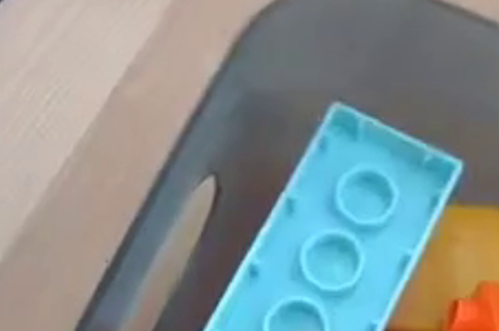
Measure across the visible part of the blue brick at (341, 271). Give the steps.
Actual size: about 3.1 cm
Edges: (260, 231), (397, 298)
Size in pixels = sqrt((397 - 260)^2 + (298 - 231)^2) = 153 px
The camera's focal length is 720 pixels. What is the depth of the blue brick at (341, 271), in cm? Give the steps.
Distance from the camera = focal length * actual size / size in pixels = 720 * 3.1 / 153 = 14.6 cm
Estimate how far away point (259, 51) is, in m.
0.13
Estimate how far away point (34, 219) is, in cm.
19.4
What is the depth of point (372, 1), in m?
0.13
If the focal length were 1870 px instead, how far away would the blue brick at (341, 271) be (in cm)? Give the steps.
Distance from the camera = focal length * actual size / size in pixels = 1870 * 3.1 / 153 = 37.9 cm
